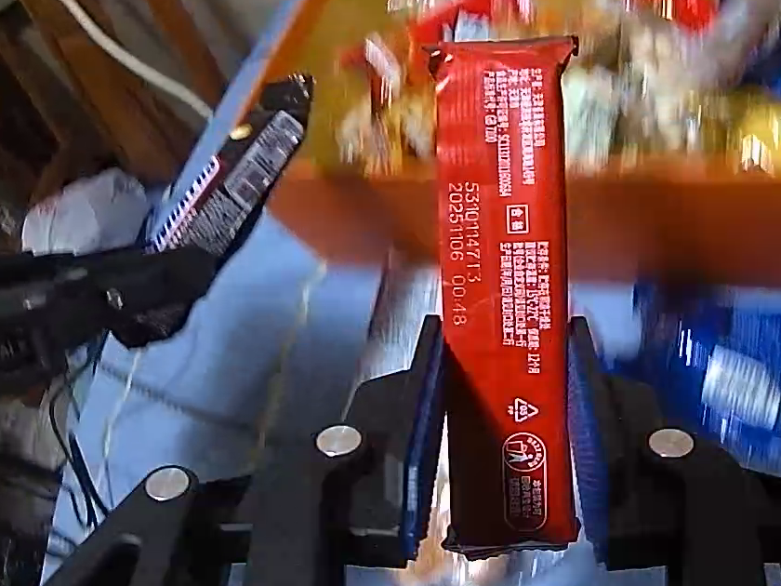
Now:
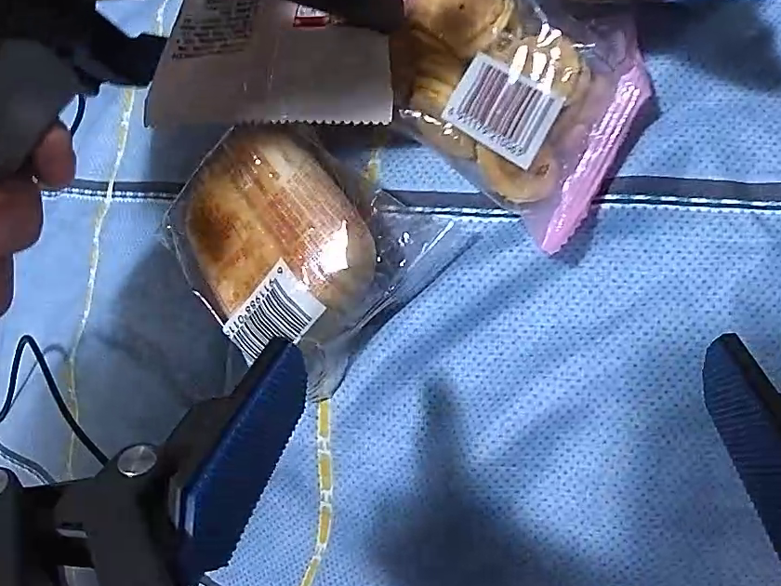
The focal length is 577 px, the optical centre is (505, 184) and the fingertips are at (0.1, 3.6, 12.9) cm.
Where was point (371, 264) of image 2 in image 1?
[503, 571]
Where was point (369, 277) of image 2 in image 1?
[505, 577]
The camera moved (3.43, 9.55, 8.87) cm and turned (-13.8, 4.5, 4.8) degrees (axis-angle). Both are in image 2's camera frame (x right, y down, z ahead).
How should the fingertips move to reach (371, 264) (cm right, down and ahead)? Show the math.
In image 1: (503, 571)
Lens distortion: too large to triangulate
Depth ~ 16.2 cm
Right of the camera = (x - centre x) * depth / focal length = (371 - 505) * 16.2 / 577 = -3.8 cm
Down from the camera = (y - centre y) * depth / focal length = (264 - 184) * 16.2 / 577 = 2.2 cm
Offset = (right, down, depth) - fingertips = (-3.8, 2.2, 16.2) - (0.1, 3.6, 12.9) = (-3.9, -1.4, 3.3) cm
Between the fingers? no
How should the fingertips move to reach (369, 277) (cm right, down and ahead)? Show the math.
In image 1: (505, 577)
Lens distortion: too large to triangulate
Depth ~ 16.3 cm
Right of the camera ~ -4.0 cm
Down from the camera ~ 2.7 cm
Offset = (right, down, depth) - fingertips = (-4.0, 2.7, 16.3) - (0.1, 3.6, 12.9) = (-4.1, -0.9, 3.4) cm
Between the fingers? no
